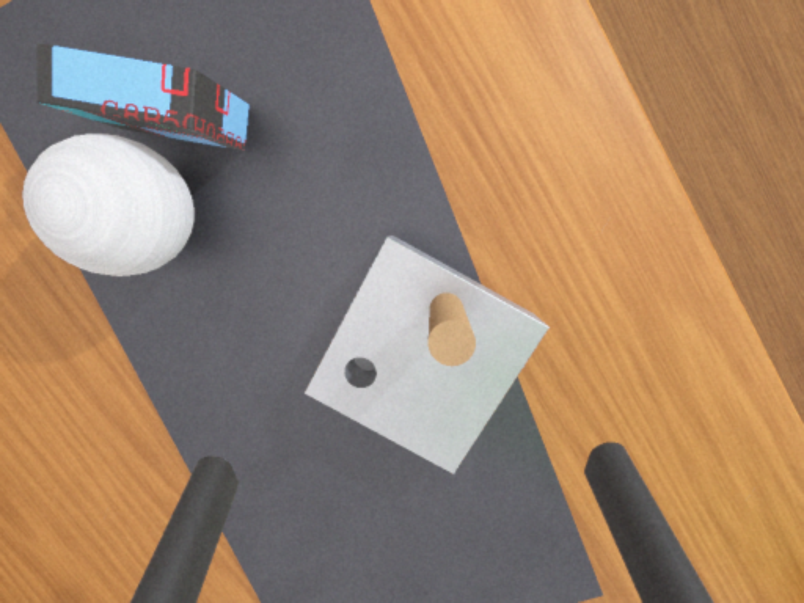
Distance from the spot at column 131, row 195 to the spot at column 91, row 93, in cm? 5 cm
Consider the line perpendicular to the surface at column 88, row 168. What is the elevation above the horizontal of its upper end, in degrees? 55°
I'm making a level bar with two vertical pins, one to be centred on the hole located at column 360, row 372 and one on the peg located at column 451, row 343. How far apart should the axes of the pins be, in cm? 5 cm
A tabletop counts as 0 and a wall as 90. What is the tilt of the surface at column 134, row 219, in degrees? 50°
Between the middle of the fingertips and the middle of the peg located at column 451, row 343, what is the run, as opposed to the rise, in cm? 4 cm
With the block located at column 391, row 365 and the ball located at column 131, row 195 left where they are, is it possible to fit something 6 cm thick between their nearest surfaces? yes
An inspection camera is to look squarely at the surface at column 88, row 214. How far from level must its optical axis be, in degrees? 67°
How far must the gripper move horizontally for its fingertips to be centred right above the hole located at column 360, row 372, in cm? 3 cm
